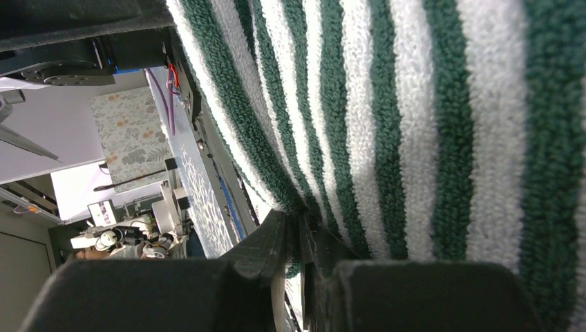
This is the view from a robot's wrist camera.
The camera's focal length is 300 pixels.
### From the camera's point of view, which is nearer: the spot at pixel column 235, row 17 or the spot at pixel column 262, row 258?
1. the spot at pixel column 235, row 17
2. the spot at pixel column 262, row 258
2

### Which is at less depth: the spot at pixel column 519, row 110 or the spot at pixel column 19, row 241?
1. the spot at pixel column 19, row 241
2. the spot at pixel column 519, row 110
2

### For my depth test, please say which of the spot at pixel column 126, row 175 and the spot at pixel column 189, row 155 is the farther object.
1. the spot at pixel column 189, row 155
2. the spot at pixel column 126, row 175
2

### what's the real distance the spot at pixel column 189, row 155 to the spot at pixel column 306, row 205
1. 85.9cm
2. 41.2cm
2

